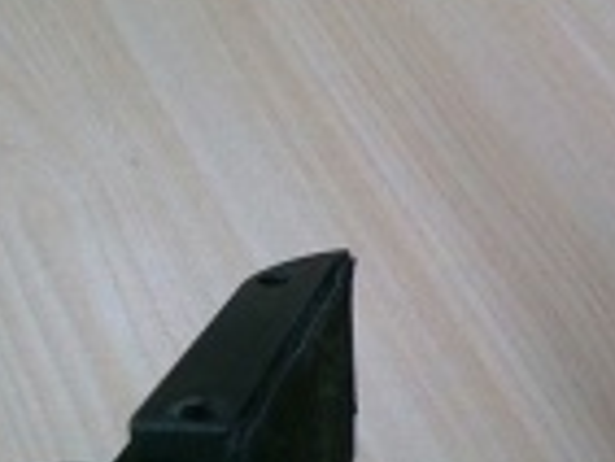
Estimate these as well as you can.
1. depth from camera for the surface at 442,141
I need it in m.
I'd estimate 0.194 m.
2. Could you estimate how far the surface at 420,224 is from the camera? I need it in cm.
The camera is 19.1 cm from the surface at 420,224.
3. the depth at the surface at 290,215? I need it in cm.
Estimated at 20.2 cm.
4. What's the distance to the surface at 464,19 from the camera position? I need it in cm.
Somewhere near 20.1 cm.
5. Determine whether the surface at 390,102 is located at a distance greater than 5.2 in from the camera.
Yes
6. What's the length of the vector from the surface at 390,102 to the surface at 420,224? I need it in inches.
My estimate is 1.1 in.
